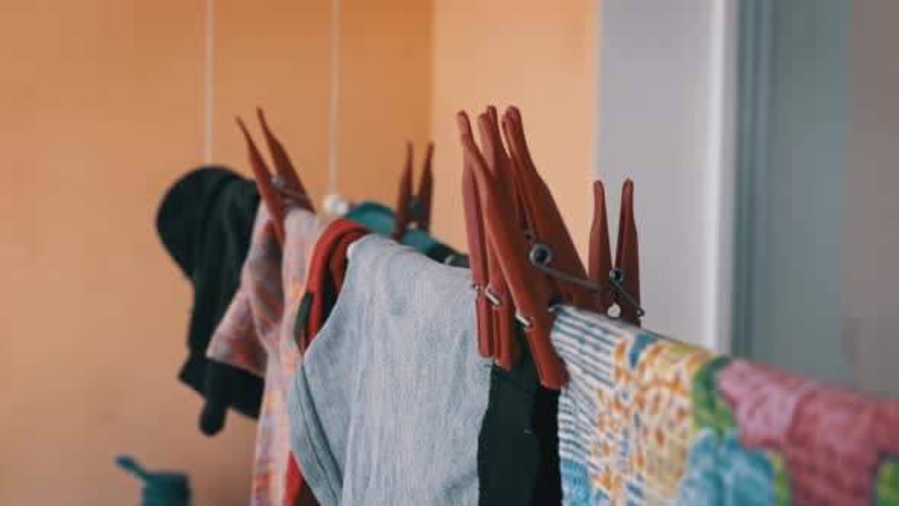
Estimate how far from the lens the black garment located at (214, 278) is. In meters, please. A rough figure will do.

0.76 meters

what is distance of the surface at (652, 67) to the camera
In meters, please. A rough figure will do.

0.68 meters

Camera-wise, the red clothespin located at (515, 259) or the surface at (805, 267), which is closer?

the red clothespin located at (515, 259)

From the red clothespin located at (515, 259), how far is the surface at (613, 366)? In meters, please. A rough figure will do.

0.04 meters

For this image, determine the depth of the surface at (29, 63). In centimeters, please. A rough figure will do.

106 centimeters

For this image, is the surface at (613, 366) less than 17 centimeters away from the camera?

no

